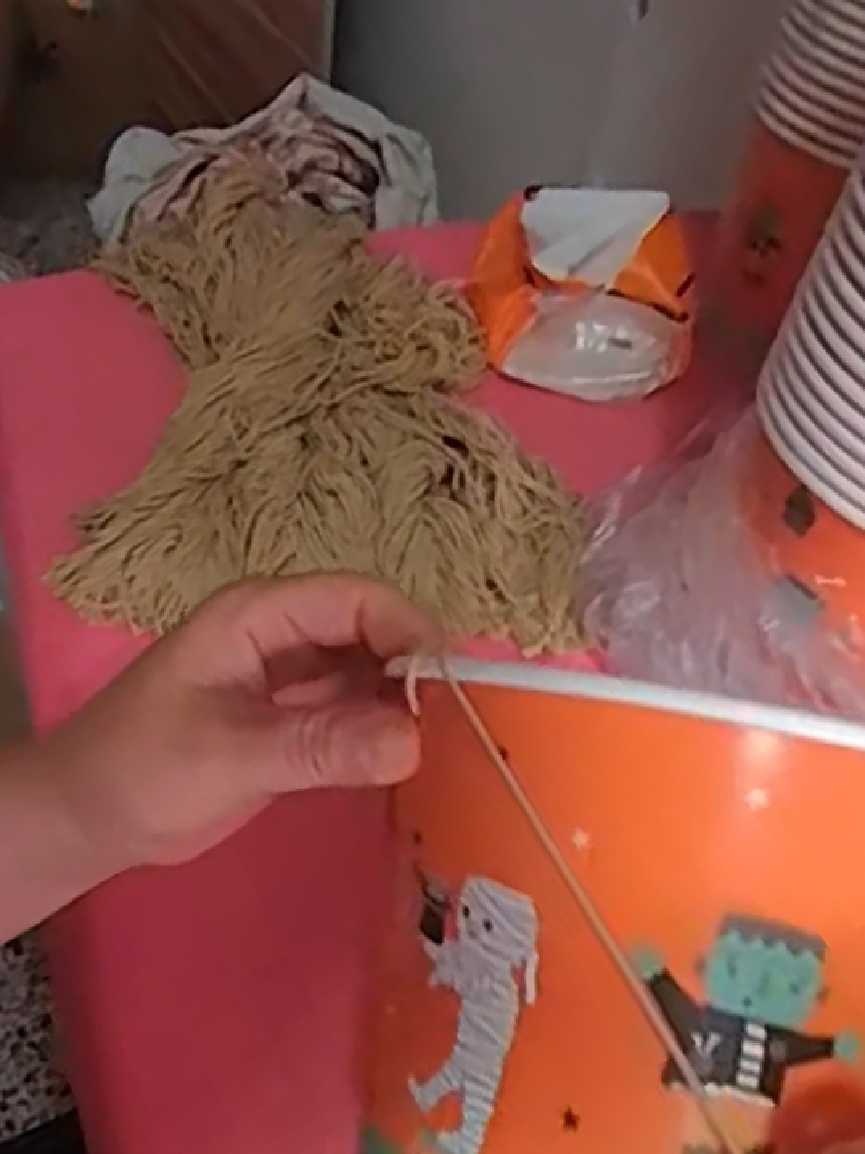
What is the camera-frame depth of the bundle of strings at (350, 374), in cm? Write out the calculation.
Edges: (49, 579), (580, 579)
Physical size parallel to the image plane: about 28.1 cm
Size in pixels = 580 - 49 = 531 px
Focal length: about 1100 px
Depth = focal length * physical size / size in pixels = 1100 * 28.1 / 531 = 58.2 cm
